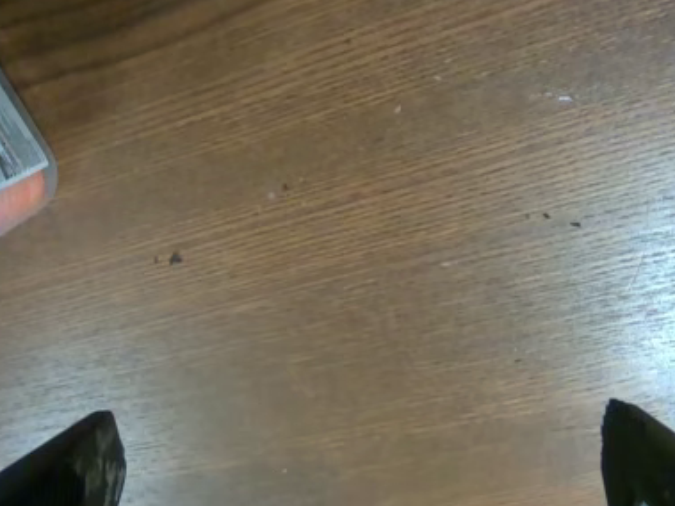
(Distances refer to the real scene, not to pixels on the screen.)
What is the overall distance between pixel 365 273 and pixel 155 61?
0.356 ft

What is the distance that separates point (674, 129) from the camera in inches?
7.54

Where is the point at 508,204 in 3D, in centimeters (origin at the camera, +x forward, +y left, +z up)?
(20.7, -6.2, 1.8)

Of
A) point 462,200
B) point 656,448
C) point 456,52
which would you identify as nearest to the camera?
point 656,448

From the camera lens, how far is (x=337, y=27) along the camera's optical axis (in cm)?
18.9

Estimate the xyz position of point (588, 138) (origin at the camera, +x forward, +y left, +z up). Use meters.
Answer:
(0.195, -0.086, 0.039)

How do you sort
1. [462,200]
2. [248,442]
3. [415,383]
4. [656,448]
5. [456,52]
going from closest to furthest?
1. [656,448]
2. [456,52]
3. [462,200]
4. [415,383]
5. [248,442]

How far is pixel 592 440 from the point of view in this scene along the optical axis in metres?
0.087

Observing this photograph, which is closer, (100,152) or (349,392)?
(100,152)

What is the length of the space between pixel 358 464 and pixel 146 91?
7.09 inches

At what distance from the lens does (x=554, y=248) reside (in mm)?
213

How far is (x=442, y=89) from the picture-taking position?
0.636 ft

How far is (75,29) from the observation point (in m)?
0.198

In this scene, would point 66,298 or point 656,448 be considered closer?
point 656,448

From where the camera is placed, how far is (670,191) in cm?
20.0

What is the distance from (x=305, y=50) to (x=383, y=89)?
0.030 m

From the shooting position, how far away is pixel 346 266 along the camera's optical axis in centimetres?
22.4

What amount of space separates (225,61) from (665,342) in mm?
196

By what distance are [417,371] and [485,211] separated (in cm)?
7.3

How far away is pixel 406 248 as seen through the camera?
0.716ft

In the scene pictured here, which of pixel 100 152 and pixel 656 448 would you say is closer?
pixel 656 448

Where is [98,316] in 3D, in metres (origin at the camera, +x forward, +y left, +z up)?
(0.245, 0.101, -0.027)

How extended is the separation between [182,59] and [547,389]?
0.622ft
